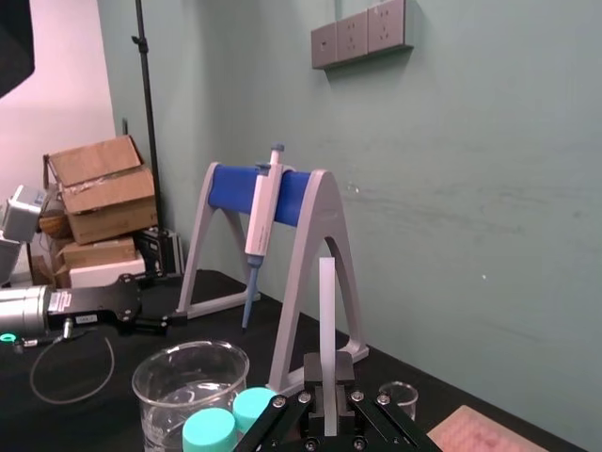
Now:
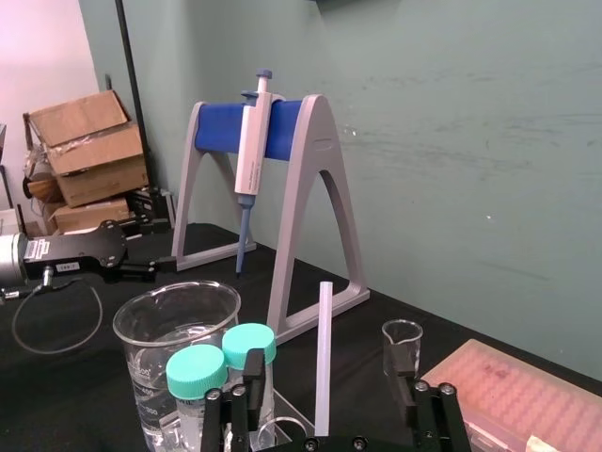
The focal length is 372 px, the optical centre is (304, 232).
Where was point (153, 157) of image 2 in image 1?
[162, 199]
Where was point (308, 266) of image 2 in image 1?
[310, 320]
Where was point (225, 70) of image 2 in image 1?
[237, 124]
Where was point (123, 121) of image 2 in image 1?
[137, 164]
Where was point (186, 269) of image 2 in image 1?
[194, 318]
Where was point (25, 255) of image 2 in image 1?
[49, 307]
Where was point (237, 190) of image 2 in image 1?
[247, 251]
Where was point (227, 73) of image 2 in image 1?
[239, 127]
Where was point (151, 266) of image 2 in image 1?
[164, 321]
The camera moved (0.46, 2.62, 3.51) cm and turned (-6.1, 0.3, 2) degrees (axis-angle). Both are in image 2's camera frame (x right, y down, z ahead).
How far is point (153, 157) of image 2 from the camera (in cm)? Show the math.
In image 1: (162, 199)
Lens distortion: small
Corrected for the turn = (162, 199) rotated by (6.1, -0.3, -2) degrees = (156, 164)
Parallax in y = 164 − 157 = 7 px, too small to triangulate
Depth ≈ 180.2 cm
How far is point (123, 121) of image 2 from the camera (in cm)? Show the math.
In image 1: (137, 164)
Lens distortion: small
Corrected for the turn = (137, 164) rotated by (6.1, -0.3, -2) degrees = (127, 128)
Parallax in y = 128 − 121 = 7 px, too small to triangulate
Depth ≈ 168.5 cm
